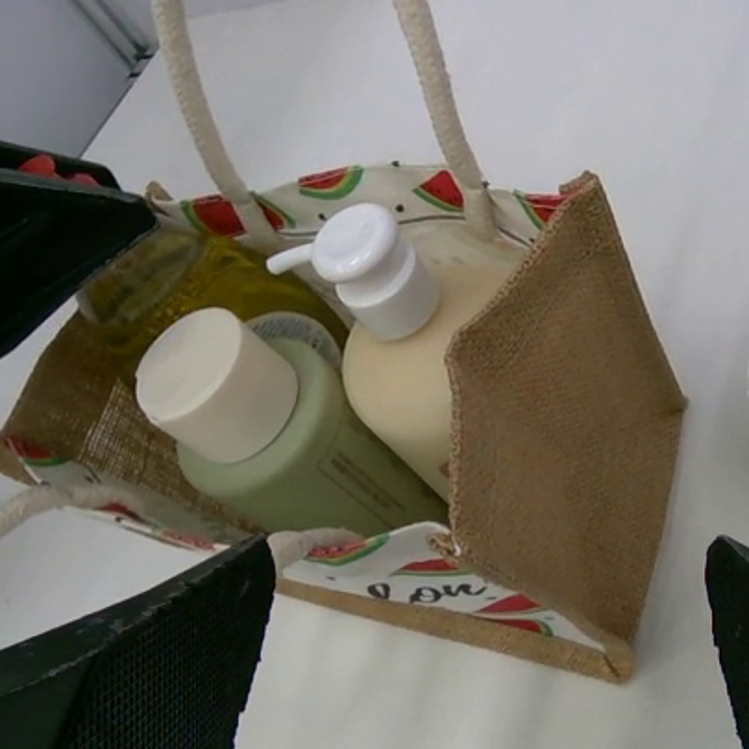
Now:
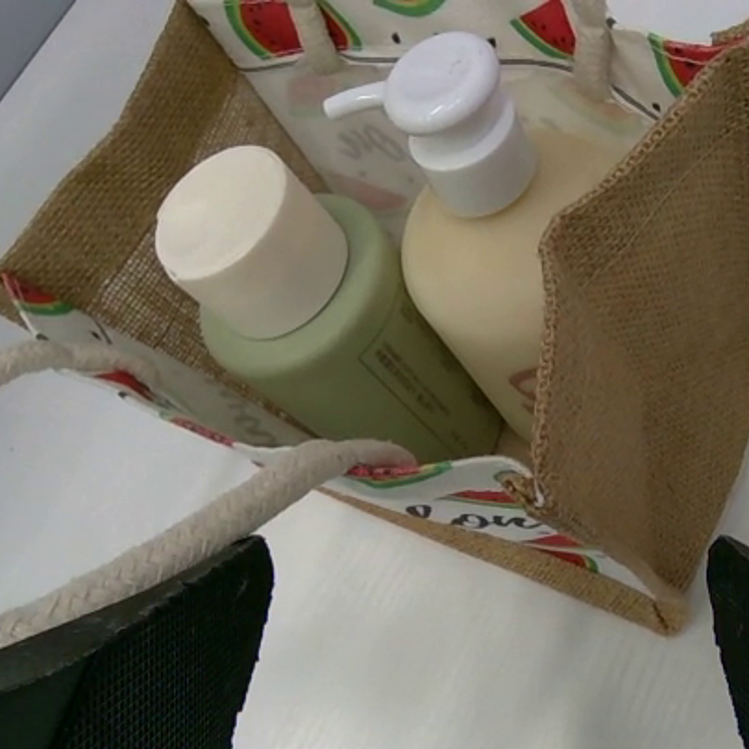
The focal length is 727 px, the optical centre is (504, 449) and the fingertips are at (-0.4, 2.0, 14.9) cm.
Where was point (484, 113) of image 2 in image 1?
[390, 260]
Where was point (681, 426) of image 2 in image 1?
[602, 494]
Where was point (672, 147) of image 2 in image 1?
[541, 271]
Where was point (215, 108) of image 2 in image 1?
[176, 283]
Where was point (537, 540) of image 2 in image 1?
[488, 608]
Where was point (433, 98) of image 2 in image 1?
[349, 254]
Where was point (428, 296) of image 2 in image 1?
[366, 407]
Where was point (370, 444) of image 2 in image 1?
[327, 532]
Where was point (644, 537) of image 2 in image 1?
[585, 594]
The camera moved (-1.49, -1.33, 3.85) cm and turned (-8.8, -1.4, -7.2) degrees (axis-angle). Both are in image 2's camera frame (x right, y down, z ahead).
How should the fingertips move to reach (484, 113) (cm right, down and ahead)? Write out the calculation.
In image 1: (390, 260)
Lens distortion: small
Corrected for the turn = (390, 260) rotated by (8.8, 1.4, 7.2) degrees = (435, 123)
Disparity in x = 435 - 484 = -49 px
Pixels from centre = 435 - 504 = -69 px
Depth = (focal length * move right - pixels from centre * move ahead) / disparity = (727 * (-1.49) - (-69) * 3.85) / (-49) = (-1083.23 - (-265.65)) / (-49) = -817.58 / (-49) = 16.7 cm
Right of the camera = (x - centre x) * depth / focal length = (484 - 504) * 16.7 / 727 = -0.5 cm
Down from the camera = (y - centre y) * depth / focal length = (113 - 449) * 16.7 / 727 = -7.7 cm
From the fingertips = (right, down, depth) - fingertips = (-0.5, -7.7, 16.7) - (-0.4, 2.0, 14.9) = (-0.1, -9.7, 1.8) cm
Between the fingers? no
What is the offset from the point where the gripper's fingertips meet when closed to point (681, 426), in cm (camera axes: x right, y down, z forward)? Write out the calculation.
In image 1: (602, 494)
Lens distortion: small
Corrected for the turn = (602, 494) rotated by (8.8, 1.4, 7.2) degrees = (621, 395)
Disparity in x = 621 - 681 = -60 px
Pixels from centre = 621 - 504 = 117 px
Depth = (focal length * move right - pixels from centre * move ahead) / disparity = (727 * (-1.49) - 117 * 3.85) / (-60) = (-1083.23 - 450.45) / (-60) = -1533.68 / (-60) = 25.6 cm
Right of the camera = (x - centre x) * depth / focal length = (681 - 504) * 25.6 / 727 = 6.2 cm
Down from the camera = (y - centre y) * depth / focal length = (426 - 449) * 25.6 / 727 = -0.8 cm
From the fingertips = (right, down, depth) - fingertips = (6.2, -0.8, 25.6) - (-0.4, 2.0, 14.9) = (6.6, -2.8, 10.7) cm
Between the fingers? no
